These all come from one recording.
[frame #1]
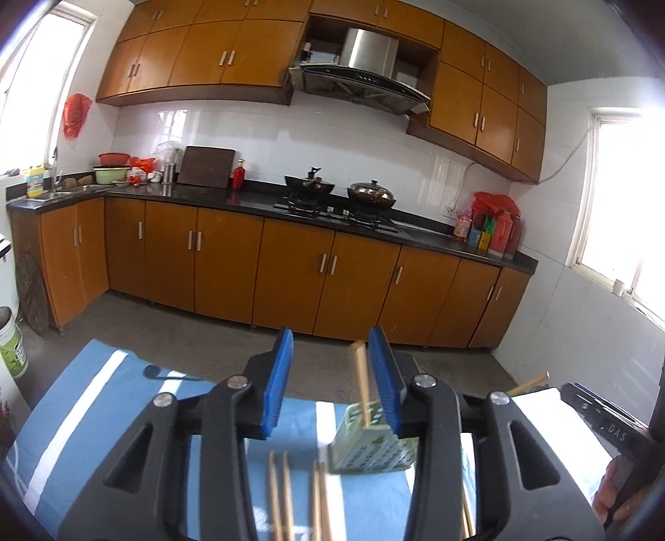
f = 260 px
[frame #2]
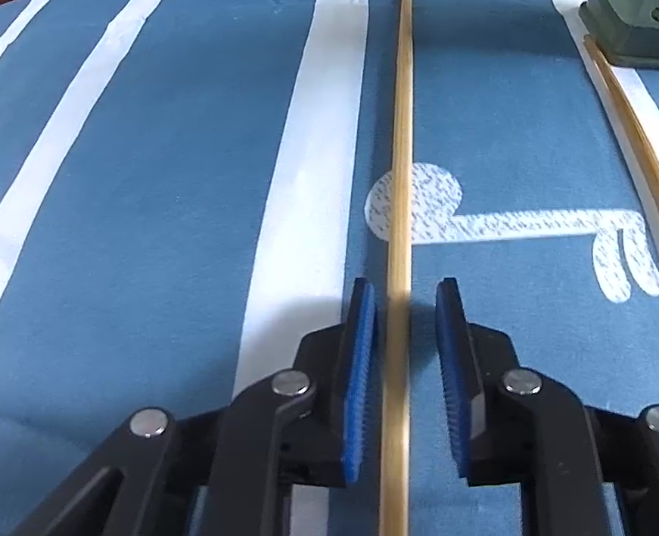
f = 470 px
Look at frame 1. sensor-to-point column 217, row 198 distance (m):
1.32
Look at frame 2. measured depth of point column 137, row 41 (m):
0.22
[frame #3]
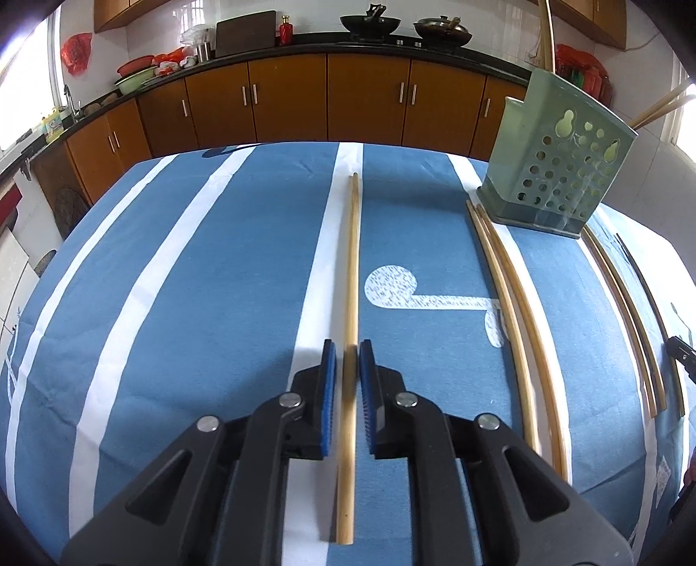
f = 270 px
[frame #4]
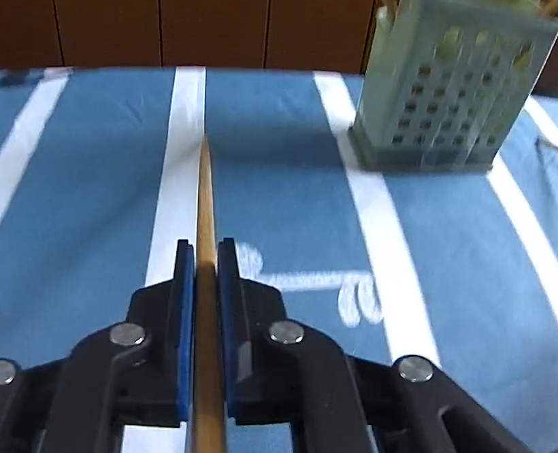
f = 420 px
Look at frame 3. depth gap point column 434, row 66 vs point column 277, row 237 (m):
0.68
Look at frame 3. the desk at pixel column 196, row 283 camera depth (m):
0.15
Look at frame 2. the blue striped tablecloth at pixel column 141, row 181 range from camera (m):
0.17
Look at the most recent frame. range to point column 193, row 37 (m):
1.32
